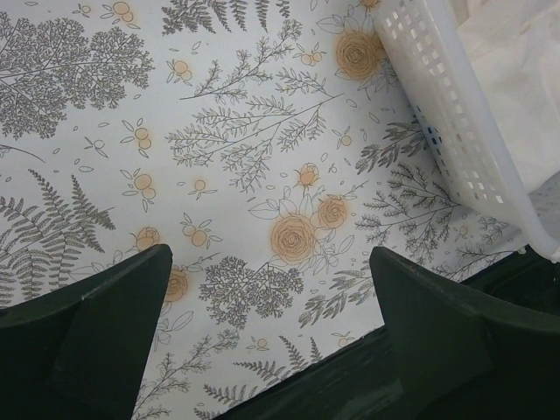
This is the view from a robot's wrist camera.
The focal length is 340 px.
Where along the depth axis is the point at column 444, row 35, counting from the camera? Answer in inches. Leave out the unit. 8.1
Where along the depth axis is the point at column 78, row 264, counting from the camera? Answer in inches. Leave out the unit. 9.9
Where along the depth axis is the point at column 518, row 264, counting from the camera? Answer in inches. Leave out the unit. 13.8
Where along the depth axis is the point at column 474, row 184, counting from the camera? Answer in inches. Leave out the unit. 10.3
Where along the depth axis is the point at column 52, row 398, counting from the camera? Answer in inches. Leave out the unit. 2.8
